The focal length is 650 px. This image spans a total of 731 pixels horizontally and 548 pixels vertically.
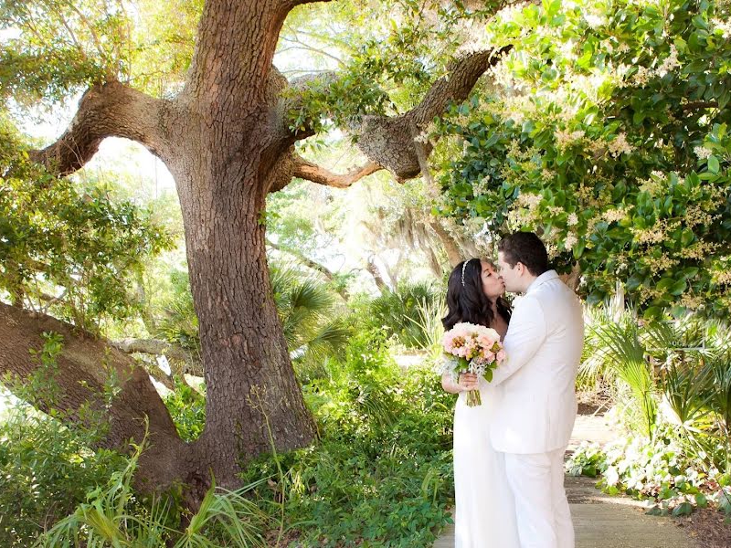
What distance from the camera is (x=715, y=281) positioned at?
2274 mm

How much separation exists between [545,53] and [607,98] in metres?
0.36

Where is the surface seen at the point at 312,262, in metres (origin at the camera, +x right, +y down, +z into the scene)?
(-1.53, -0.33, 18.74)

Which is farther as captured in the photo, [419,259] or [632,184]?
[419,259]

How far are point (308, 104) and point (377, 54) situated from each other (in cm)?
72

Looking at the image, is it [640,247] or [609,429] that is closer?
[640,247]

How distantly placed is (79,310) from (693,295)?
18.3ft

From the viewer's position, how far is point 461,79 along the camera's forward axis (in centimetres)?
561

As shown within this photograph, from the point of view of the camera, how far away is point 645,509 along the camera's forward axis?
4910mm

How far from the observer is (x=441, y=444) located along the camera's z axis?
642 centimetres

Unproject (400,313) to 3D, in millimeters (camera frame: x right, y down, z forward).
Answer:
(707, 798, 13106)

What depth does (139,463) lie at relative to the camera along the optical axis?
578 cm

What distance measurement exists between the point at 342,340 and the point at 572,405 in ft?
19.5

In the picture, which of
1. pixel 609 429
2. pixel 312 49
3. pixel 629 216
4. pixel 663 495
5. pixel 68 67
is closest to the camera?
pixel 629 216

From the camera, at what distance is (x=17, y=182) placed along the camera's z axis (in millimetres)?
5850

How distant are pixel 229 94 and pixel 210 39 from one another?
492mm

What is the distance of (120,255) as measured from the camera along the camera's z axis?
6.47 metres

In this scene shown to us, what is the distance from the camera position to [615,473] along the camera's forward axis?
5387 millimetres

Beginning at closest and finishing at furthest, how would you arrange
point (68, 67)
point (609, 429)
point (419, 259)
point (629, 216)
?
point (629, 216), point (68, 67), point (609, 429), point (419, 259)

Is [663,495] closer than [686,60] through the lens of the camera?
No

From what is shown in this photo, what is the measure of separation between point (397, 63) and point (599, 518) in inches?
155

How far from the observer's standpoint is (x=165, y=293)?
47.1ft

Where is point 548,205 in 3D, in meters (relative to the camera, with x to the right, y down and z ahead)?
(0.72, -0.27, 2.54)
